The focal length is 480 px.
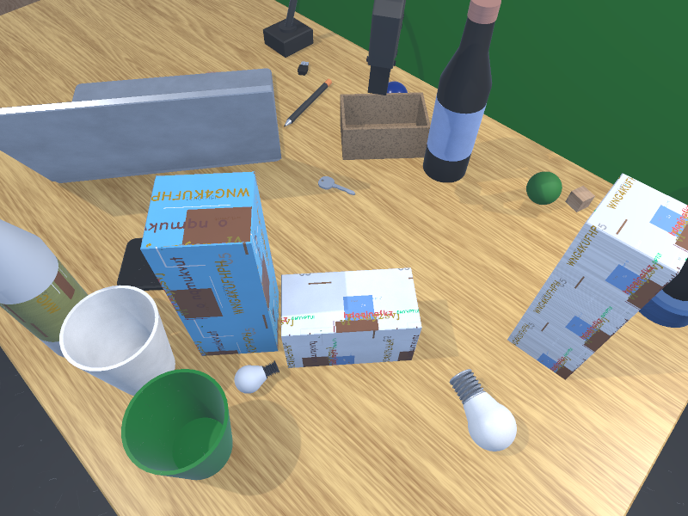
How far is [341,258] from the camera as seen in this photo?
58.1 centimetres

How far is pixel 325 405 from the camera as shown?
1.571ft

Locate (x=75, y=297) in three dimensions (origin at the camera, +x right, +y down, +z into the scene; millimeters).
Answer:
(-256, 37, 458)

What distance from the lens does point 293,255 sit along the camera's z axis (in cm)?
58.2

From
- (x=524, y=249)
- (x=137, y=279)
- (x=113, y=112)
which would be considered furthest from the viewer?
(x=524, y=249)

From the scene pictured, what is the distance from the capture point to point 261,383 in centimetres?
47.7

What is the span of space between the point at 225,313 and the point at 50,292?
6.05 inches

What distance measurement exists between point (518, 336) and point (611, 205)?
186 mm

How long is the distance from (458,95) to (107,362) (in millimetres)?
466

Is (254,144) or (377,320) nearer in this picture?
(377,320)

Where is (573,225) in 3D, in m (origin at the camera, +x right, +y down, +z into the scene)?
(0.292, -0.041, 0.613)

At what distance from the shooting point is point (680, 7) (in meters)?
0.682

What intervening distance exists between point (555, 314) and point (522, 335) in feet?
0.209

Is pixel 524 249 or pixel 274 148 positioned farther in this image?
pixel 274 148

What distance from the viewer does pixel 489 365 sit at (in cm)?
50.5

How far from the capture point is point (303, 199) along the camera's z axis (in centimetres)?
63.4

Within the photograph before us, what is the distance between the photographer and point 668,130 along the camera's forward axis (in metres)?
0.792
